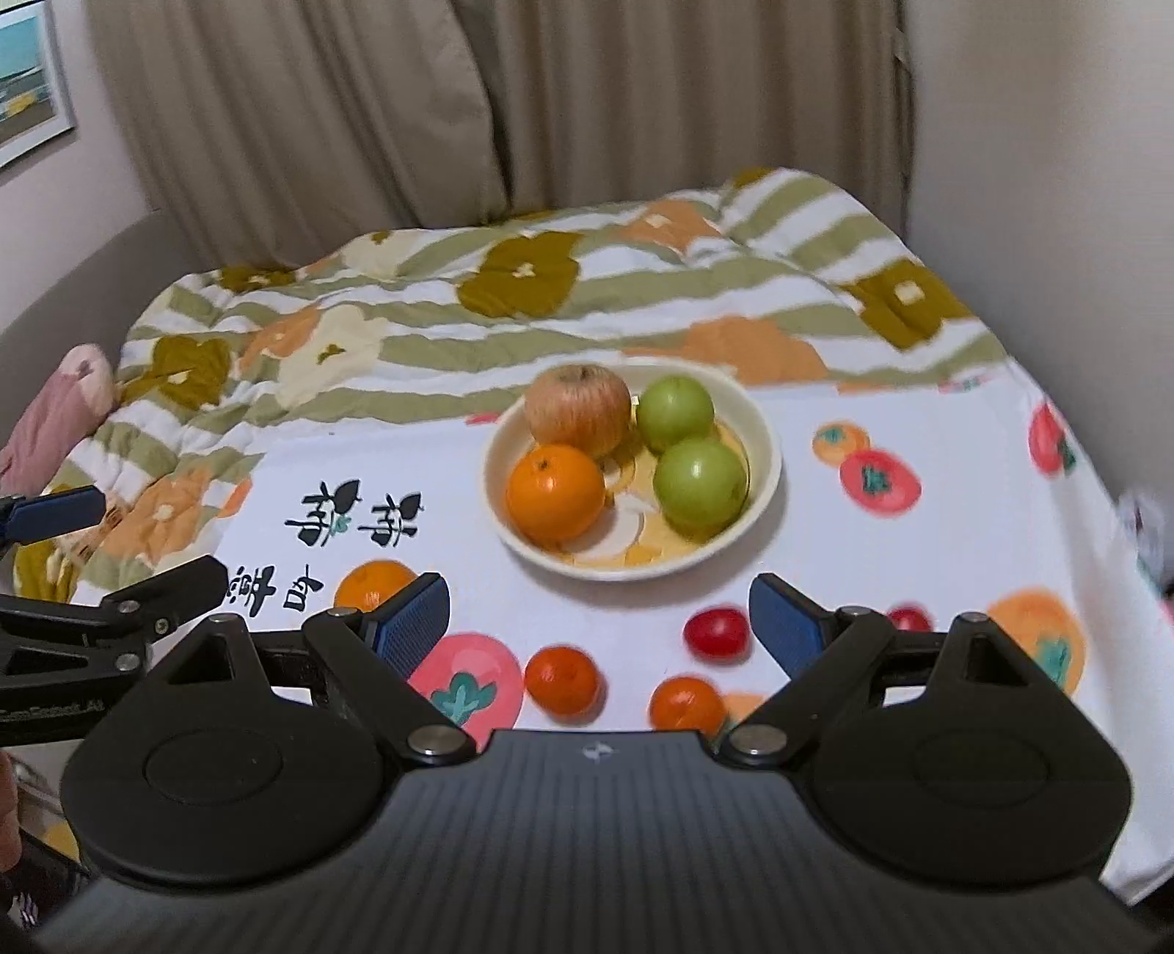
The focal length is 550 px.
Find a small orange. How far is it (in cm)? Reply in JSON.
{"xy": [556, 492], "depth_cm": 31.7}
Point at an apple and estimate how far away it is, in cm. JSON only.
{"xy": [674, 409], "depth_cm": 35.5}
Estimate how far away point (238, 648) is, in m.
0.069
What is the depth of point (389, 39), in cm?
89.3
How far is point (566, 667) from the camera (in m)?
0.255
